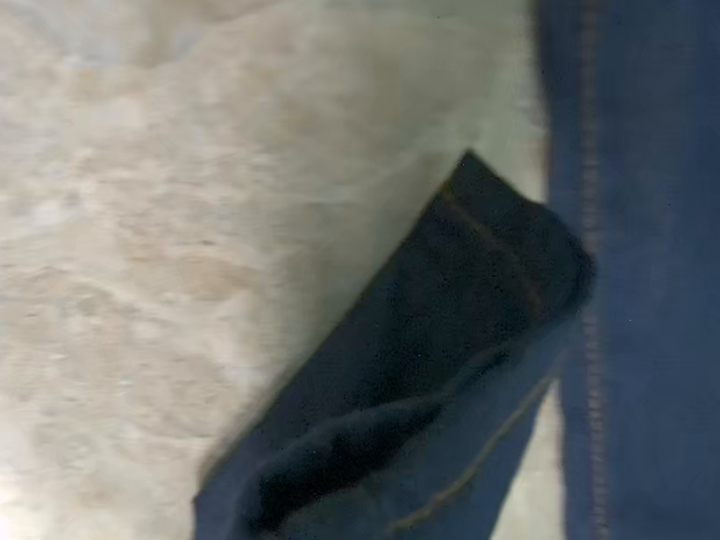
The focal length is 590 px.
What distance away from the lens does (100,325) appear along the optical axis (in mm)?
153

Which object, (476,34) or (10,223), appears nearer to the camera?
(10,223)

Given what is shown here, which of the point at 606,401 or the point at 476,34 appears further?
the point at 606,401

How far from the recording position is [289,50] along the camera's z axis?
0.521 ft

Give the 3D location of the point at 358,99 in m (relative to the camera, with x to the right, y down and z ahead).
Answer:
(-0.002, -0.043, 0.169)

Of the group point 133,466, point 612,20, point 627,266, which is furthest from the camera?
point 627,266

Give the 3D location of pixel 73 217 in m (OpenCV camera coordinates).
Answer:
(-0.074, -0.012, 0.145)

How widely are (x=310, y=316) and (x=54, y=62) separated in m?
0.09

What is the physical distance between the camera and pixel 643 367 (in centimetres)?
23.2

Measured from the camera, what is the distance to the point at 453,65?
178 mm

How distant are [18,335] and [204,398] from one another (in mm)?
54

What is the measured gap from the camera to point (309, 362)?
0.18 m

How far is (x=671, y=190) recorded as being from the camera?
0.22m

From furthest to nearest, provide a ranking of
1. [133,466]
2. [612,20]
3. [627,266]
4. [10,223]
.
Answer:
[627,266] → [612,20] → [133,466] → [10,223]

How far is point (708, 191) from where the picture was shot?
222 millimetres

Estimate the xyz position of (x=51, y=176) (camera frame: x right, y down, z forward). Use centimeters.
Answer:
(-7.8, -2.2, 14.1)

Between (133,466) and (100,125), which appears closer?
(100,125)

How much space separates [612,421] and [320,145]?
15.1 centimetres

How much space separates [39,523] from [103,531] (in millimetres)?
19

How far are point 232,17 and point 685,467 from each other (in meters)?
0.23

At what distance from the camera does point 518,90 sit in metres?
0.19

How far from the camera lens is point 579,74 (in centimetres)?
19.3

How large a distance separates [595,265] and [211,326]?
0.13 metres
